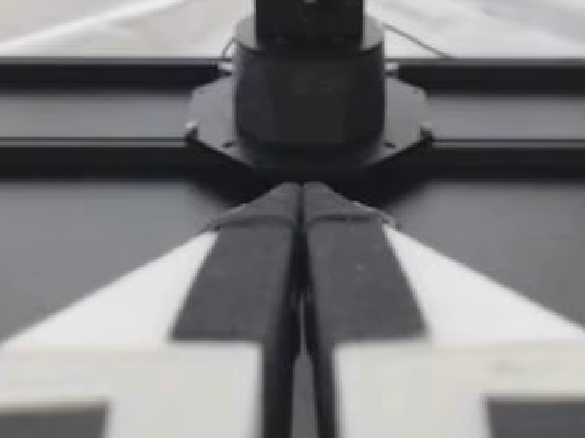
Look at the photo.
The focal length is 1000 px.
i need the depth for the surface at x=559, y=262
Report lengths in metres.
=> The camera is 0.647 m from the surface at x=559, y=262.
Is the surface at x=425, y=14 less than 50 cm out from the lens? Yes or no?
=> No.
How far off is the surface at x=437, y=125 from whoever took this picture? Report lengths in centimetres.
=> 80.7 cm.
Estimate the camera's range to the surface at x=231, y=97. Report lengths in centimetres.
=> Estimated at 80.4 cm.
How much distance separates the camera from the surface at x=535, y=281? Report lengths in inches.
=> The surface at x=535, y=281 sits about 24.8 in away.
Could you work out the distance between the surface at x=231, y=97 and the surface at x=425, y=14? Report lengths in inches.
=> Roughly 11.8 in in a straight line.
